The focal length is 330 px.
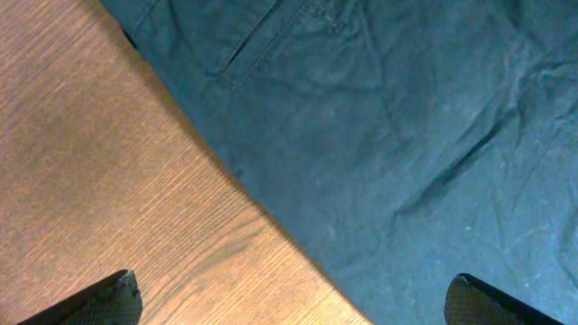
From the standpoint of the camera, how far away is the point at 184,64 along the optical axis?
0.21 meters

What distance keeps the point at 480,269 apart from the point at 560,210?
3.14 inches

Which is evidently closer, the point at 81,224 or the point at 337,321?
the point at 81,224

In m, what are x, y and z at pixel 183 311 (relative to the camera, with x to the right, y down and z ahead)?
(-0.079, 0.112, 0.248)

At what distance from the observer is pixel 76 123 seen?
0.762ft

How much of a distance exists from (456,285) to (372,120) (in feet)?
0.52

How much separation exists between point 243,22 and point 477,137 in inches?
7.32

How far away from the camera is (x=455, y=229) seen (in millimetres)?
252

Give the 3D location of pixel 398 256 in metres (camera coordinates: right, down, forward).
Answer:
(0.083, 0.071, 0.249)

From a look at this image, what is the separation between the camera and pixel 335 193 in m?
0.24

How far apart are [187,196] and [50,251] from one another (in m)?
0.10

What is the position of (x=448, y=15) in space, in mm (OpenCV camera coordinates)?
(112, -103, 230)

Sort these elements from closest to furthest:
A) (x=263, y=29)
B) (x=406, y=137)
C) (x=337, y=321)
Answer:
(x=263, y=29) → (x=406, y=137) → (x=337, y=321)

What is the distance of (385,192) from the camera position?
241 millimetres

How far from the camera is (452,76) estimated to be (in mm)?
236

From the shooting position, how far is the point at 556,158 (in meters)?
0.25

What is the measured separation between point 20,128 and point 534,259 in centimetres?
39.8

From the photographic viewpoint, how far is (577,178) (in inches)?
10.10

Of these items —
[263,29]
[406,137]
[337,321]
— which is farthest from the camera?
[337,321]

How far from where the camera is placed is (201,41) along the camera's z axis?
21.2cm

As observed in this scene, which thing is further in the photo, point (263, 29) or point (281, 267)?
point (281, 267)

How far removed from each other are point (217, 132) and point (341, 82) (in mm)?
91

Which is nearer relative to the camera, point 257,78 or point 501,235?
point 257,78
